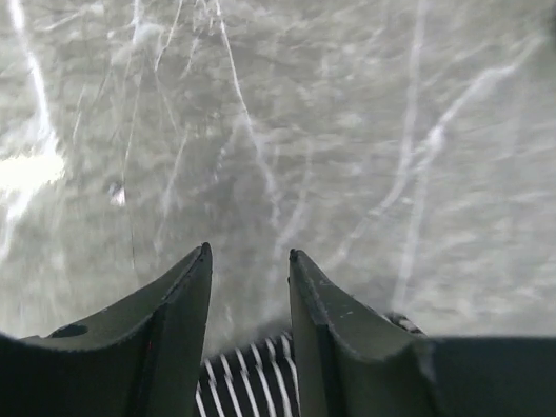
Is the point at [514, 17] nearer the camera than the point at [355, 81] is?

nope

The point at [314, 187] — depth (cm)? Reply in plain English.

The point at [314, 187] lies at roughly 27.9 cm from the camera.

Please give distance of the point at [355, 81] from the point at [514, 17]. Answer in cm. Reply in plain English.

distance from the point at [355, 81] to the point at [514, 17] is roughly 16.8 cm

Tell me the distance between the camera and the point at [179, 251]. Answer in cm. Reply in plain English.

The camera is separated from the point at [179, 251] by 24.5 cm.

What's the spatial distance between the point at [179, 251] and the point at [21, 274] (cm)? Reply in plain English.

From the point at [179, 251] to the point at [21, 274] it is 8.4 cm.

